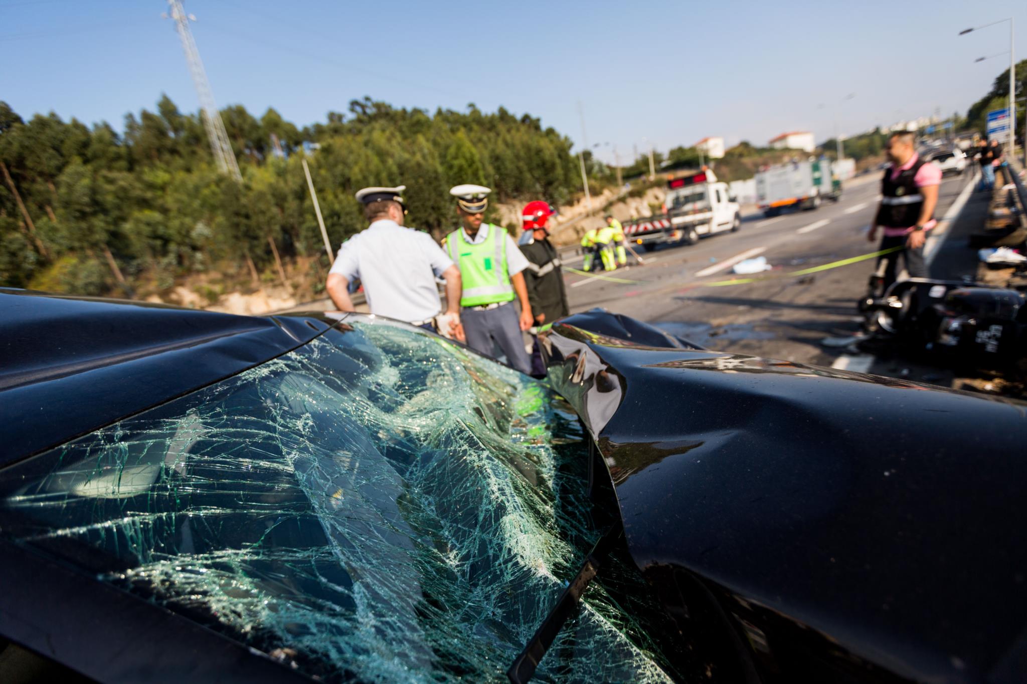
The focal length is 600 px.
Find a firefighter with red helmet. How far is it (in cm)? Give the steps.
Pixel: (542, 272)
Edges: (536, 200), (544, 374)
Size in pixels = √((544 - 536)² + (374 - 200)²) = 174 px
Actual size ≈ 137.2 cm
Distance = focal length × actual size / size in pixels = 600 × 137.2 / 174 = 473.1 cm
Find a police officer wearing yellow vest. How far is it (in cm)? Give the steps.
Pixel: (490, 279)
Edges: (465, 185), (510, 365)
Size in pixels = √((510 - 465)² + (365 - 185)²) = 186 px
Actual size ≈ 120.2 cm
Distance = focal length × actual size / size in pixels = 600 × 120.2 / 186 = 387.7 cm
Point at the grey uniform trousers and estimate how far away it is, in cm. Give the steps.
Pixel: (496, 333)
Edges: (464, 309), (530, 361)
Size in pixels = √((530 - 464)² + (361 - 309)²) = 84 px
Actual size ≈ 54.8 cm
Distance = focal length × actual size / size in pixels = 600 × 54.8 / 84 = 391.4 cm
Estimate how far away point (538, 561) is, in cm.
176.9
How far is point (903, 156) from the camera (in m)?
4.452
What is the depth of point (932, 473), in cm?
158.8
